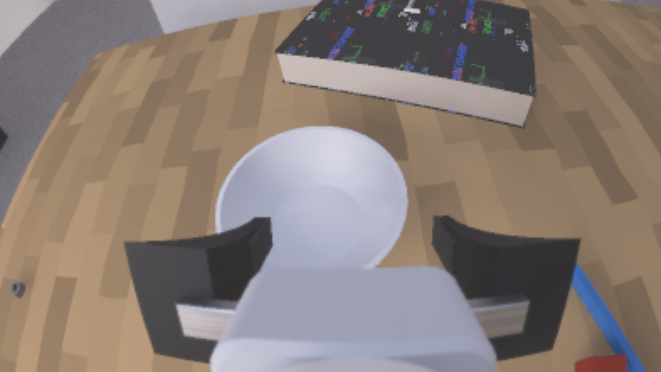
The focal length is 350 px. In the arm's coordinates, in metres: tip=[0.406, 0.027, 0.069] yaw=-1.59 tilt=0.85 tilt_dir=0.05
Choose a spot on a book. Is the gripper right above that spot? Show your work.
Book: at (417, 51)
Spot straight below the gripper: (356, 255)
Offset right in the picture ~ 0.051 m
Offset up in the picture ~ 0.148 m
Picture right, in the arm's axes = (cos(yaw), sin(yaw)) = (cos(-1.59), sin(-1.59)) = (-0.019, -1.000)
Picture up, in the arm's axes = (-sin(yaw), cos(yaw)) = (1.000, -0.019)
Move = offset right * picture right + offset up * picture up = 0.051 * (-0.019, -1.000) + 0.148 * (1.000, -0.019) = (0.147, -0.054) m
Target = tip + move = (0.406, 0.027) + (0.147, -0.054) = (0.553, -0.027) m
Length of the move = sqrt(0.147**2 + (-0.054)**2) = 0.157 m
Lined up (within 0.02 m)? 0.157 >= 0.02, so no
